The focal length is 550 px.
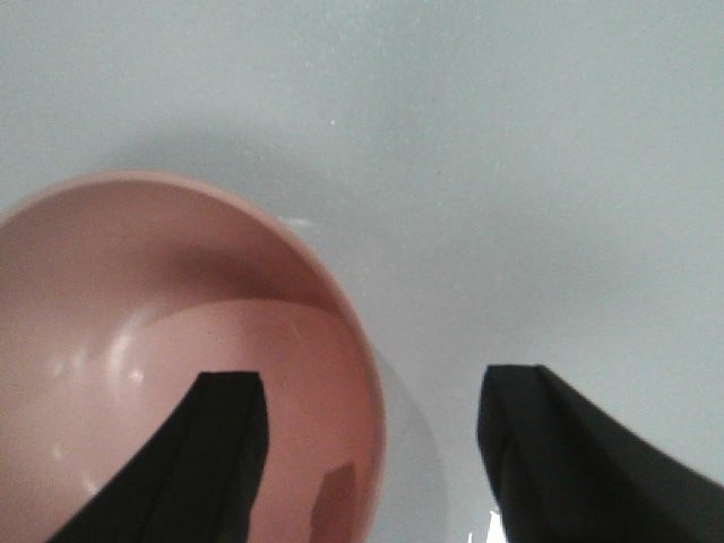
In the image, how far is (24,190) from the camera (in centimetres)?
22.4

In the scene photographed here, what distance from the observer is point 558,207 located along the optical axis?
7.48 inches

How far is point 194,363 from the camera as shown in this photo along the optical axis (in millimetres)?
197

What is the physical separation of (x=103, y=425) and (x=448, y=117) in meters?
0.161

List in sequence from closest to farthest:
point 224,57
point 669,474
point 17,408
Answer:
point 669,474, point 17,408, point 224,57

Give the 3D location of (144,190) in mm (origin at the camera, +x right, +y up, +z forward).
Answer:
(-68, 21, 171)

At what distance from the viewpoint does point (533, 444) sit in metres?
0.097

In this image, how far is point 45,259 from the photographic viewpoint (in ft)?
0.561

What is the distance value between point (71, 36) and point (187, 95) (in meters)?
0.055

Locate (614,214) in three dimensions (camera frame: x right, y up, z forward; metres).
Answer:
(0.083, 0.015, 0.187)

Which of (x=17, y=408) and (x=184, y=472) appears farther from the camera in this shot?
(x=17, y=408)

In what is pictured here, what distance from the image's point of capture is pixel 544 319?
190mm

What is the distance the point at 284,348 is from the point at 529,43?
0.136 m

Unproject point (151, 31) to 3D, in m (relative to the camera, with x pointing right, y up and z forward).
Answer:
(-0.083, 0.088, 0.216)

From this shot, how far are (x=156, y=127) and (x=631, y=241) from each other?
178 millimetres

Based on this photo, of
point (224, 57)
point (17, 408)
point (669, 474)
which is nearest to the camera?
point (669, 474)

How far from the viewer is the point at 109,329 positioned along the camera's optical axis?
19.3cm

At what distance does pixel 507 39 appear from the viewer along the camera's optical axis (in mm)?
193

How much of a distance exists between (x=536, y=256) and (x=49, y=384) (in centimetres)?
16.8

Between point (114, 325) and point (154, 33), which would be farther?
point (154, 33)

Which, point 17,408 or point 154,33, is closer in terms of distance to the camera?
point 17,408

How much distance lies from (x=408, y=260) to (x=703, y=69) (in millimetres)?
115

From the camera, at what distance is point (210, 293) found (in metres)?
0.198
